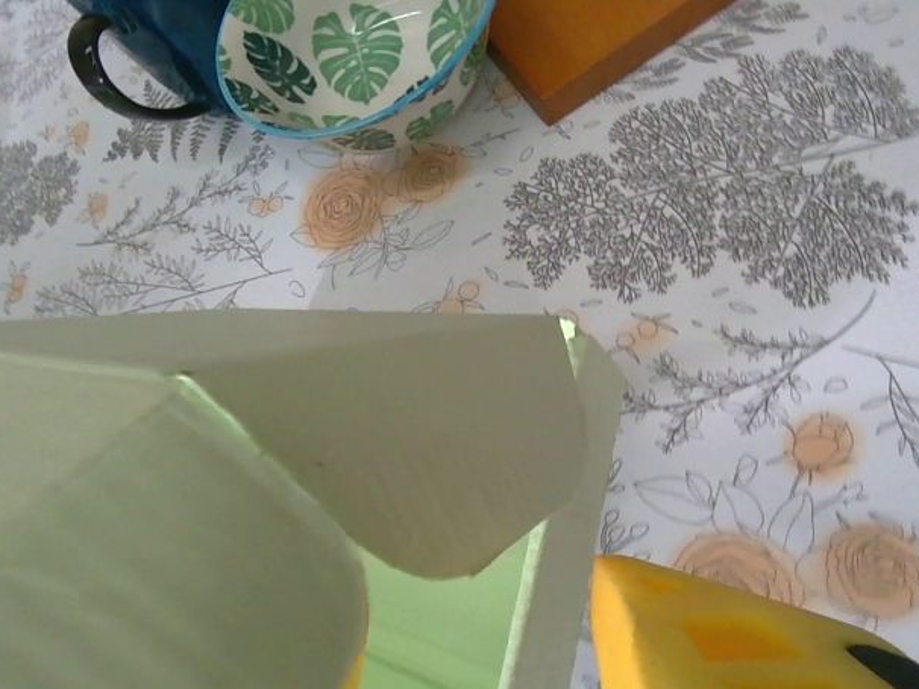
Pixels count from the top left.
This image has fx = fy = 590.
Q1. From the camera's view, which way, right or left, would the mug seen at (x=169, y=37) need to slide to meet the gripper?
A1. right

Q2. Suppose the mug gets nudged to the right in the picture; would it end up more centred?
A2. yes

